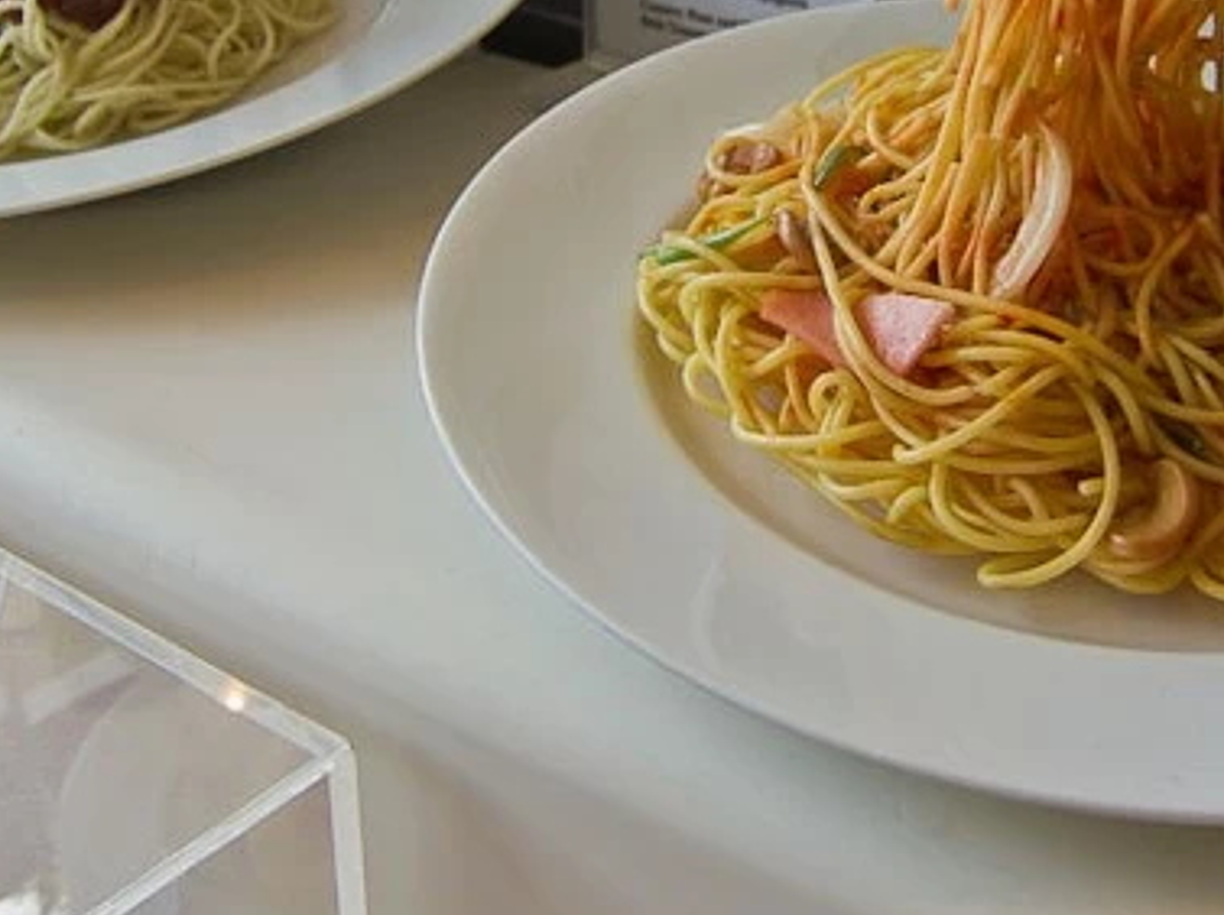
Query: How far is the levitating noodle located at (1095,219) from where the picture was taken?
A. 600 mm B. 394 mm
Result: A
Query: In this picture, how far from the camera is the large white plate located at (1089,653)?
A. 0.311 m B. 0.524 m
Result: B
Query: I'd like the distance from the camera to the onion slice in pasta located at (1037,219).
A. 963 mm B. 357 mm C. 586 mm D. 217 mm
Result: C
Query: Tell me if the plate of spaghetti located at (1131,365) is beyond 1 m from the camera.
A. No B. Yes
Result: A
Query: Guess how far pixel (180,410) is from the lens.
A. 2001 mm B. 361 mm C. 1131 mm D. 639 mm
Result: D
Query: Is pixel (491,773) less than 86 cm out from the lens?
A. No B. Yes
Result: B
